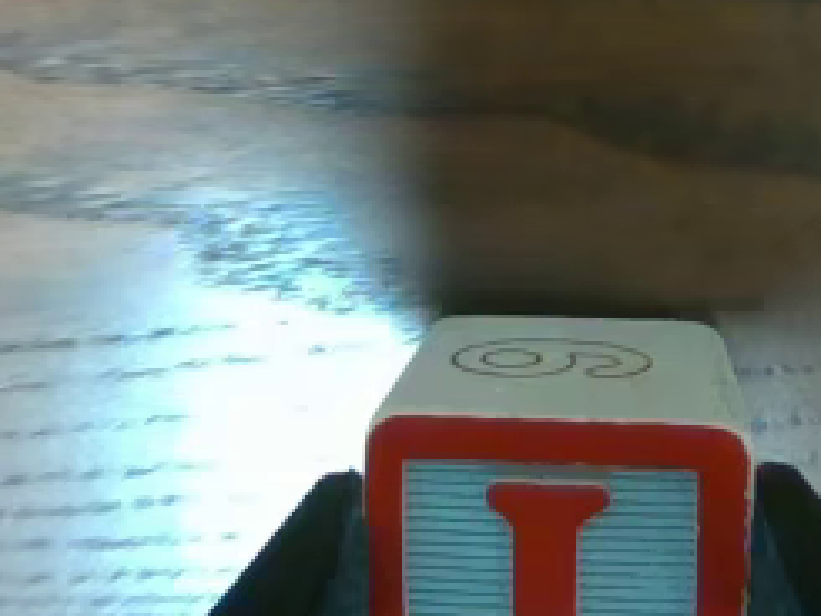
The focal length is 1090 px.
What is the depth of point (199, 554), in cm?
12.4
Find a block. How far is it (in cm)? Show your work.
Position in the image: (561, 446)
Edges: (370, 542), (748, 542)
Size in pixels = 748 - 370 = 378 px
Actual size ≈ 2.9 cm
Distance = focal length × actual size / size in pixels = 1090 × 2.9 / 378 = 8.4 cm
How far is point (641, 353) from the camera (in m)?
0.10
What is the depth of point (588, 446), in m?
0.08
